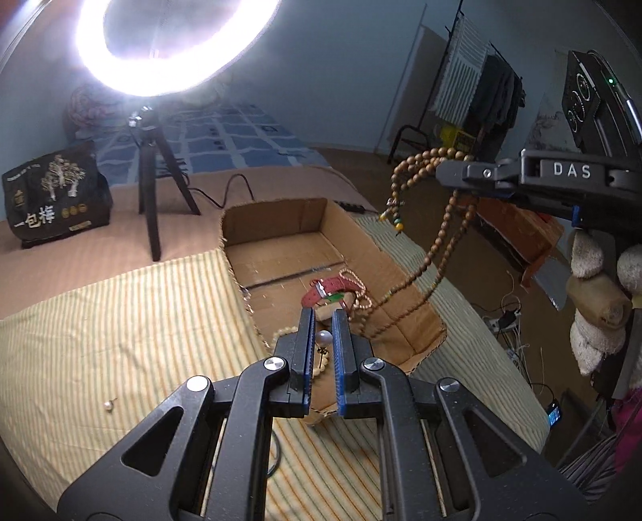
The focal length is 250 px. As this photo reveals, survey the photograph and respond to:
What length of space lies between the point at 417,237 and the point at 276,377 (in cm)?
118.8

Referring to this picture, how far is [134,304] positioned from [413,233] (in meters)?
1.181

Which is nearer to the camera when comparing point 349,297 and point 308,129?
point 349,297

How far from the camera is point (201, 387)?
0.211 ft

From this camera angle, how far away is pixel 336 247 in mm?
370

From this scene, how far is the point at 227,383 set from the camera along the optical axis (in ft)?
0.238

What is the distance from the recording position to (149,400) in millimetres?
157

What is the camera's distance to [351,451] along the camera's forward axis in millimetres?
172

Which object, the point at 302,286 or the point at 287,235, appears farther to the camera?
the point at 287,235

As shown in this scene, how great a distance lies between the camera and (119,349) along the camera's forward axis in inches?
7.06

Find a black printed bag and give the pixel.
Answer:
[54, 196]

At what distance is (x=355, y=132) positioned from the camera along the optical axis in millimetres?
1840

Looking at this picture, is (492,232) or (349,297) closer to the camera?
(349,297)

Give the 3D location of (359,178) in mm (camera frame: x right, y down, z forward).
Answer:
(241, -471, 1503)

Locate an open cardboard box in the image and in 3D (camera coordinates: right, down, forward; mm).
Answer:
(417, 294), at (109, 47, 263)

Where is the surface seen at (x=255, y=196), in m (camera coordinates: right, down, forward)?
(-0.124, -0.108, 0.451)

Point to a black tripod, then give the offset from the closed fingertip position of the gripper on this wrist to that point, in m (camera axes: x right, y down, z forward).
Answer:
(150, 209), offset (-0.225, -0.093, 0.136)

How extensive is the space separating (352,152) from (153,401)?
2048mm

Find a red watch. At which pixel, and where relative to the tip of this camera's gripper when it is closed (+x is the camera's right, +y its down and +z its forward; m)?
(330, 289), offset (0.010, 0.000, 0.110)

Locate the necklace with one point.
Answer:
(439, 243)

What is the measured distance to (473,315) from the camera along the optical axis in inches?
13.71

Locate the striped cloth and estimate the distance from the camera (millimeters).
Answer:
(120,320), 202 millimeters

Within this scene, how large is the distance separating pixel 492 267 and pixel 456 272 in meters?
0.344
